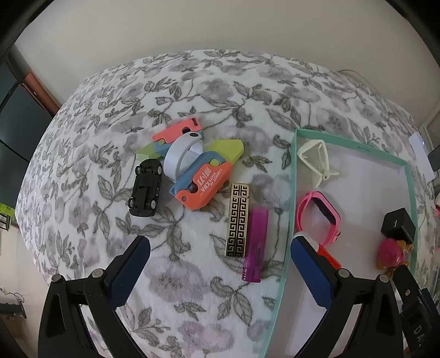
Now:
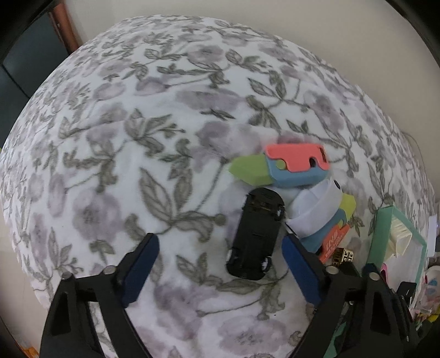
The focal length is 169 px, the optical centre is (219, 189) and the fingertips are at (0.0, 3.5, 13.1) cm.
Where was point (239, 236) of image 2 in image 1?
[134, 190]
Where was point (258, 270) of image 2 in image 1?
[146, 209]
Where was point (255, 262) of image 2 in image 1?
[142, 203]
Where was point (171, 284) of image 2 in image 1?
[114, 237]
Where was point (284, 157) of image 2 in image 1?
[163, 137]
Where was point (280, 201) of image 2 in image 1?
[158, 163]
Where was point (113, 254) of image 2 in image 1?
[88, 228]
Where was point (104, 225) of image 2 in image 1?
[83, 214]
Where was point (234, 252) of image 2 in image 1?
[133, 200]
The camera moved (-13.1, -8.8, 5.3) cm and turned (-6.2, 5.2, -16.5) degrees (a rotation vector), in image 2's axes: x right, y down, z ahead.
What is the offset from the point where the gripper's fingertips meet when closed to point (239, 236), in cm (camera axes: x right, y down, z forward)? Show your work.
Same point in image 1: (134, 190)
Lens distortion: too large to triangulate
Depth ≈ 12.6 cm
Right of the camera = (x − centre x) × depth ÷ focal length = (239 − 219) × 12.6 ÷ 169 = 1.5 cm
Down from the camera = (y − centre y) × depth ÷ focal length = (236 − 189) × 12.6 ÷ 169 = 3.5 cm
Offset = (right, down, depth) − fingertips = (1.5, 3.5, 12.6) − (0.0, 3.5, 13.1) = (1.5, 0.0, -0.5) cm
Would the fingertips close on that exact spot? yes
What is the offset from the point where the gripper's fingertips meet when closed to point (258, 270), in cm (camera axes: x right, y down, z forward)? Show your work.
Same point in image 1: (146, 209)
Lens distortion: too large to triangulate
Depth ≈ 11.9 cm
Right of the camera ≈ 3.0 cm
Down from the camera ≈ 6.4 cm
Offset = (right, down, depth) − fingertips = (3.0, 6.4, 11.9) − (0.0, 3.5, 13.1) = (3.0, 2.9, -1.2) cm
Would the fingertips close on that exact spot? no
